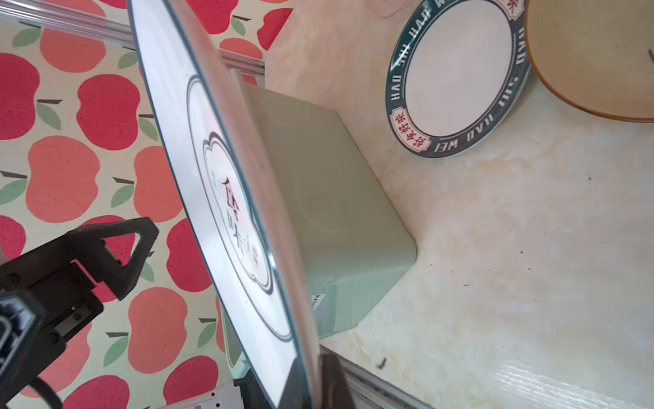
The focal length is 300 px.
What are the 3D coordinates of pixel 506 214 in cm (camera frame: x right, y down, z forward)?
(16.7, 0.8, 29.1)

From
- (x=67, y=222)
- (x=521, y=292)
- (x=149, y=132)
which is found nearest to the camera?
(x=521, y=292)

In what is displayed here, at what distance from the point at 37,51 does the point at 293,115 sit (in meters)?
0.700

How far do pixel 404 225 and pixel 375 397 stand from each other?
0.240 m

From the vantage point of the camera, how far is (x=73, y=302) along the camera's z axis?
23.2 centimetres

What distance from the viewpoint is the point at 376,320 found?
1.456 ft

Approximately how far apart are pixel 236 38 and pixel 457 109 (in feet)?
2.382

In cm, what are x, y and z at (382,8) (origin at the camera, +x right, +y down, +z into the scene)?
(8.1, -27.2, 44.6)

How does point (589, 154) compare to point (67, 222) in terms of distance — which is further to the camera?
point (67, 222)

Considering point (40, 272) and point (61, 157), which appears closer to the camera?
point (40, 272)

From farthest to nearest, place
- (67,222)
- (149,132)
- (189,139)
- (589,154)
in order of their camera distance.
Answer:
(149,132)
(67,222)
(589,154)
(189,139)

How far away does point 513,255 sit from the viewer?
285mm

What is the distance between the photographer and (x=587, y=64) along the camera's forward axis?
236mm

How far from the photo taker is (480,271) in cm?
31.2

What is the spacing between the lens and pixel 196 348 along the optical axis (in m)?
0.781

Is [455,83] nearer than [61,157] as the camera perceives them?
Yes

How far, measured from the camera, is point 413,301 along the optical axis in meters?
0.385

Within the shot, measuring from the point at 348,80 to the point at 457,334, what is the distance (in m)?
0.391

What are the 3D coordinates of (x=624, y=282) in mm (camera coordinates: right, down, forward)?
(207, 51, 221)

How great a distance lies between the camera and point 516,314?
280 millimetres

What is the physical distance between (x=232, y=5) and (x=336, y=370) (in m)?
0.844

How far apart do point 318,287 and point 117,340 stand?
65.4cm

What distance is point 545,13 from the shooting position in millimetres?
247
